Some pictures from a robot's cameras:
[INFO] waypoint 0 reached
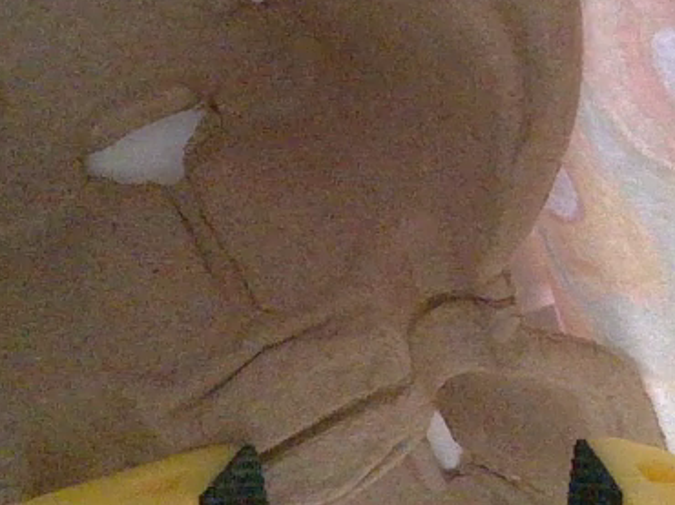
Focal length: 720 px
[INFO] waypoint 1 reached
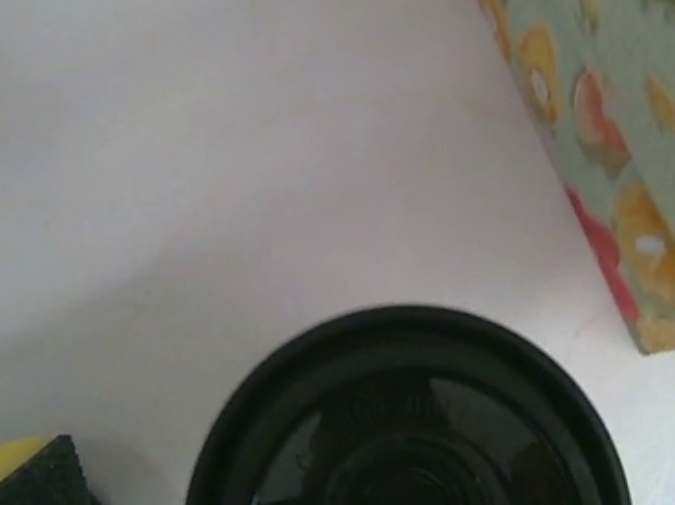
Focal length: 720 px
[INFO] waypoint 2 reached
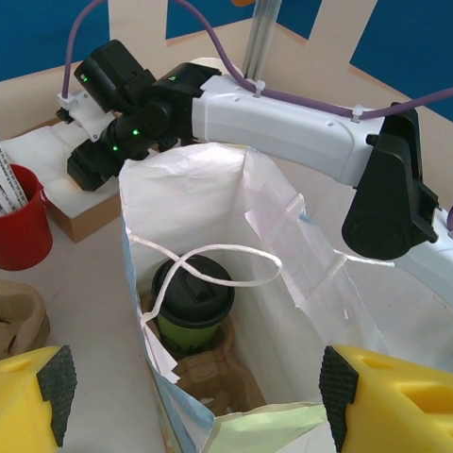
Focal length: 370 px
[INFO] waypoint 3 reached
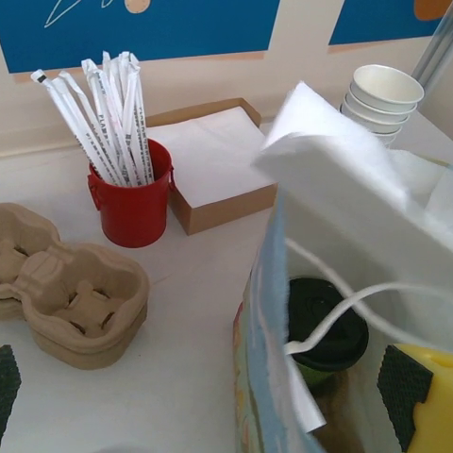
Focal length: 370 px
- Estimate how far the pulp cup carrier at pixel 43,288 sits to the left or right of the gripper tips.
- For the pulp cup carrier at pixel 43,288: 5.7 inches to the left.
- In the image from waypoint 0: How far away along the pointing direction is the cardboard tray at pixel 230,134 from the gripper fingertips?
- That'd be 1.8 inches.
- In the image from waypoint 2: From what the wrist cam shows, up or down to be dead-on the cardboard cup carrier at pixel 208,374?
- In the picture, down.
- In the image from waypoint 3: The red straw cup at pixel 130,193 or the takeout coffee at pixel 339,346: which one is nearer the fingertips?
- The takeout coffee sits closer.
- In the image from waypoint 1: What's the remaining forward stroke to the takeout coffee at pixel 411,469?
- Close to 1.2 inches.
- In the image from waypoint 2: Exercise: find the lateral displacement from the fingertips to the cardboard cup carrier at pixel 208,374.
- 0.7 inches to the right or so.
